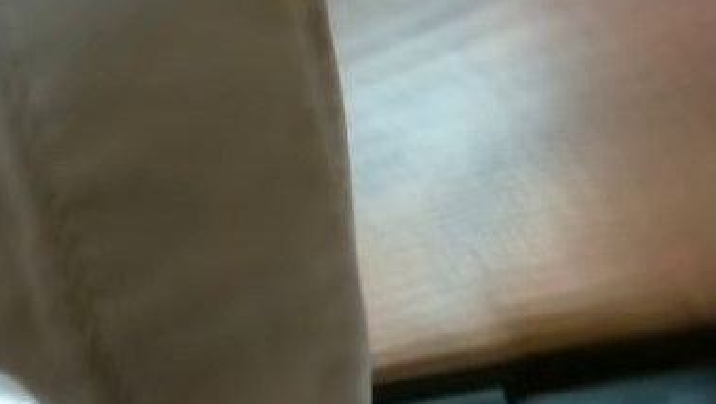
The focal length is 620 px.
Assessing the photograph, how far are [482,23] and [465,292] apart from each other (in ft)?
0.324

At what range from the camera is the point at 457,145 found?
18.5 cm

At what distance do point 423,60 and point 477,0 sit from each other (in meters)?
0.019

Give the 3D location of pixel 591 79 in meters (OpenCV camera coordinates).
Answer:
(0.061, -0.032, 0.173)

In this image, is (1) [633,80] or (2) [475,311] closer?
(1) [633,80]

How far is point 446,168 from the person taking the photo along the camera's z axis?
190 millimetres

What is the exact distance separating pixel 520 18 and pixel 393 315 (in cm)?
11.5

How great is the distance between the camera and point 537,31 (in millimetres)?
164

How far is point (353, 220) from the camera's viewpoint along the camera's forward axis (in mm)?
188

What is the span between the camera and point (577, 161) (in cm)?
18.9

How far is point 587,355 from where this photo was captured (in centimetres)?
22.6

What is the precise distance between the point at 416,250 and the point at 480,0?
85mm

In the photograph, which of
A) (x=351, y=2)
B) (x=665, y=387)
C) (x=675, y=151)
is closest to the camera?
(x=351, y=2)

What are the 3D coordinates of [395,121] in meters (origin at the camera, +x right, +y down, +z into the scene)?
(0.010, -0.023, 0.179)

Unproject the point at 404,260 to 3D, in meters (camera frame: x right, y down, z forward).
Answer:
(0.015, 0.020, 0.213)

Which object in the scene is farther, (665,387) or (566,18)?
(665,387)

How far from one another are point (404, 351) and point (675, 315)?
0.311 feet

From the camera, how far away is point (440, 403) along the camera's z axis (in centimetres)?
23.8

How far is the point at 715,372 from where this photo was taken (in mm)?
206

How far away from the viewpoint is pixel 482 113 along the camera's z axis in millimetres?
179

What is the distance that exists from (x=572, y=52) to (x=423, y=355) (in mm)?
129

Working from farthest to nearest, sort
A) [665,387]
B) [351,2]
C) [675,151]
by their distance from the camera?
[665,387]
[675,151]
[351,2]

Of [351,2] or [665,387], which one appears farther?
[665,387]
